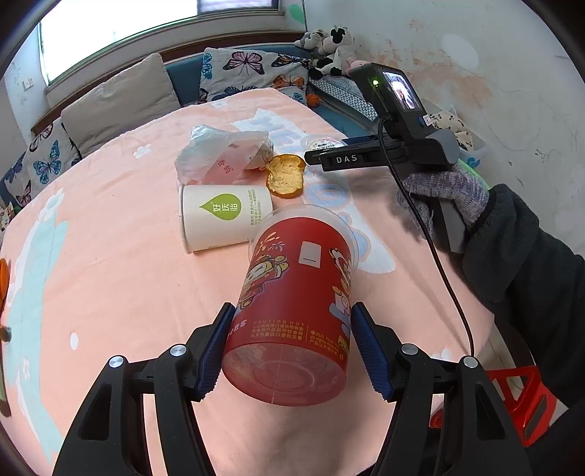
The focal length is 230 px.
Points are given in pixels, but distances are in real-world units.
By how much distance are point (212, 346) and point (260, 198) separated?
147 mm

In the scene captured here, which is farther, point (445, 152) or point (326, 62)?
point (326, 62)

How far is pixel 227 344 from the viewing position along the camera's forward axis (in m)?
0.084

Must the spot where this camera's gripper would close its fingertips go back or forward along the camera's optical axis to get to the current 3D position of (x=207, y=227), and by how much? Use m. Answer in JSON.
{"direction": "forward", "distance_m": 0.049}

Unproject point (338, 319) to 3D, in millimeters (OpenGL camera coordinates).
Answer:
(20, -30, -90)

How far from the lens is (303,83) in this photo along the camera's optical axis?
3.315ft

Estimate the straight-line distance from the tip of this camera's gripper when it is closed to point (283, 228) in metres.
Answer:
0.047

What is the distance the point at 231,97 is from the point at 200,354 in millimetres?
565

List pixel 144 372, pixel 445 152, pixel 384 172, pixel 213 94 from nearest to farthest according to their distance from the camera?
pixel 144 372, pixel 445 152, pixel 384 172, pixel 213 94

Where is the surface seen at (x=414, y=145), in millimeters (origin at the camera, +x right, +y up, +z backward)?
(106, 90, -160)

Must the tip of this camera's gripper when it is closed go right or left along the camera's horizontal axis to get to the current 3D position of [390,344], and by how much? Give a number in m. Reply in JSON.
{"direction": "right", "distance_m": 0.039}

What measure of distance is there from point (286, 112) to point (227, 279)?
0.372 m

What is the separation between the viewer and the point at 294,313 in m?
0.083

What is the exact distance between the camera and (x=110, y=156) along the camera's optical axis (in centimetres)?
32.9

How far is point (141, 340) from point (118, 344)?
0.032 meters

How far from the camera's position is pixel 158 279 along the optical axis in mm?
205

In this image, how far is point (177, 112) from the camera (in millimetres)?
403

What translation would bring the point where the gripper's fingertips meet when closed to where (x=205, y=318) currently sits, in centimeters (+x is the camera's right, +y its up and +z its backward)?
(-7.8, -2.9, -5.8)

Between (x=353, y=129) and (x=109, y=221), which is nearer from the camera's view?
(x=109, y=221)

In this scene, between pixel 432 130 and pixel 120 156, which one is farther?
pixel 120 156

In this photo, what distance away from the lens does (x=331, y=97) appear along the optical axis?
1.024m

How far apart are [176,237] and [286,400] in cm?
21.2

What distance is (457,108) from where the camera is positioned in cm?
63.9

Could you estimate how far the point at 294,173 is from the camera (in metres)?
0.276

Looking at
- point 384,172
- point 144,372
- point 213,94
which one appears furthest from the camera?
point 213,94

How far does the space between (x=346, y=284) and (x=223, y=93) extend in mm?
1164

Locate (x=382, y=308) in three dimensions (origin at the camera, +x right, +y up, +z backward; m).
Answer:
(0.088, -0.057, -0.202)
